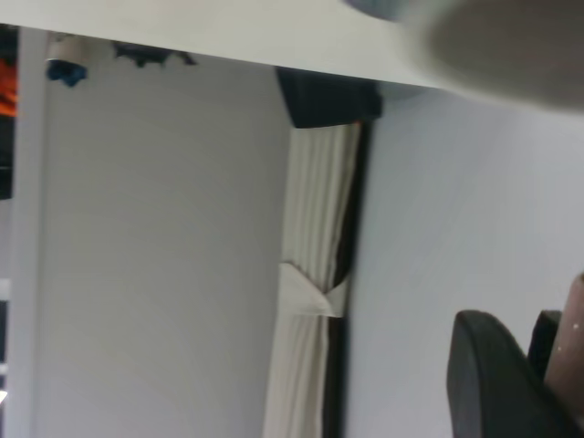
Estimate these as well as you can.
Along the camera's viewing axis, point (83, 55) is 47 inches out.
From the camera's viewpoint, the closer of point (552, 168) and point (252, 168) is point (552, 168).
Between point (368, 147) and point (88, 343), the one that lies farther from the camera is point (88, 343).
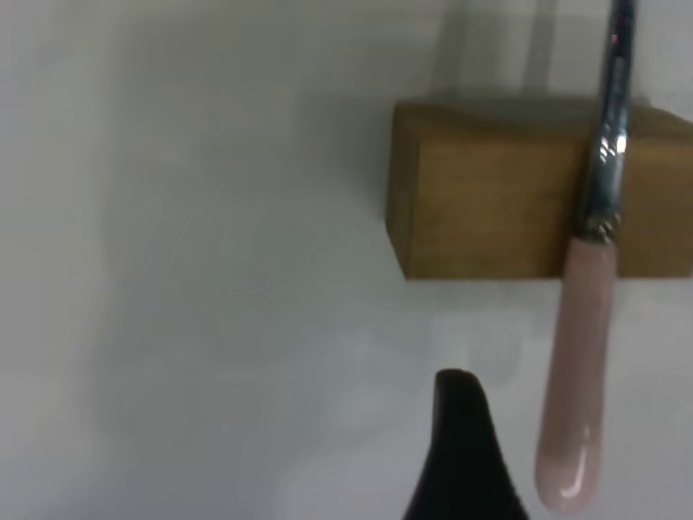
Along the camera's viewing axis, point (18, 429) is 7 inches out.
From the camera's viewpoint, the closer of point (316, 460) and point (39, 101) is point (39, 101).
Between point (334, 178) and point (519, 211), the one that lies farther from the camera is point (334, 178).
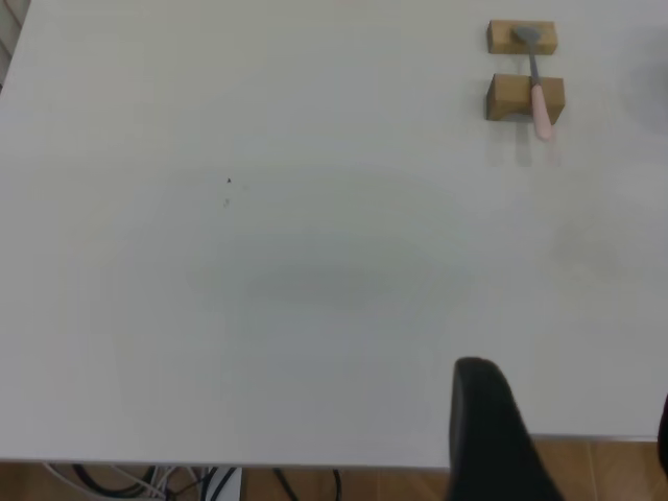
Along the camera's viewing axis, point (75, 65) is 24 inches out.
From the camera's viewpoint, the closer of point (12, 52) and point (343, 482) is point (12, 52).
